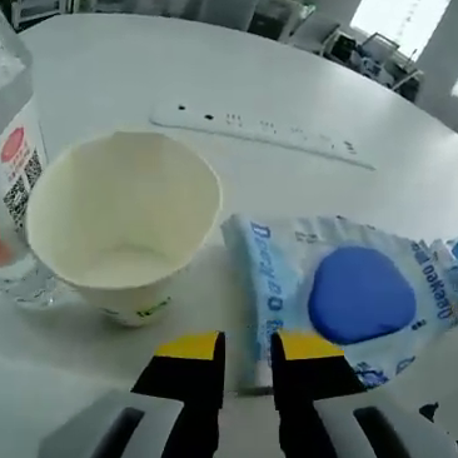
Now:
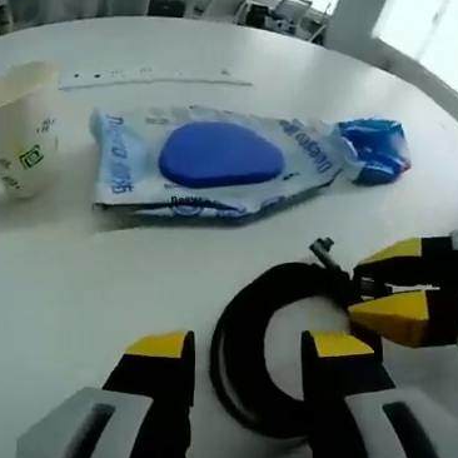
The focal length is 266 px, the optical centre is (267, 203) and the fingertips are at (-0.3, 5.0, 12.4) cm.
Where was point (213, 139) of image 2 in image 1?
[361, 275]
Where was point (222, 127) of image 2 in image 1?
[367, 254]
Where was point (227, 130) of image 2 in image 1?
[372, 261]
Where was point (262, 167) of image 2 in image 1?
[399, 315]
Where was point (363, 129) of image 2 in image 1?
out of view
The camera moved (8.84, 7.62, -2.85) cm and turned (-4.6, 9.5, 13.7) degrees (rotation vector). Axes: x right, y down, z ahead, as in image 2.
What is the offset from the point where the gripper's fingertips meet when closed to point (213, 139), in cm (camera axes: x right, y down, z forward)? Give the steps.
Same point in image 1: (361, 275)
Lens distortion: too large to triangulate
Depth ≈ 21.3 cm
Right of the camera ≈ -4.5 cm
Down from the camera ≈ -5.3 cm
From the fingertips = (right, down, depth) - fingertips = (-4.5, -5.3, 21.3) - (-0.3, 5.0, 12.4) = (-4.2, -10.3, 8.9) cm
Would closing now pinch that exact spot? no
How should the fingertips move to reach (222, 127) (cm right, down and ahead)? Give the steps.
Same point in image 1: (367, 254)
Lens distortion: too large to triangulate
Depth ≈ 22.6 cm
Right of the camera ≈ -4.0 cm
Down from the camera ≈ -6.8 cm
From the fingertips = (right, down, depth) - fingertips = (-4.0, -6.8, 22.6) - (-0.3, 5.0, 12.4) = (-3.7, -11.8, 10.2) cm
Would closing now pinch that exact spot? no
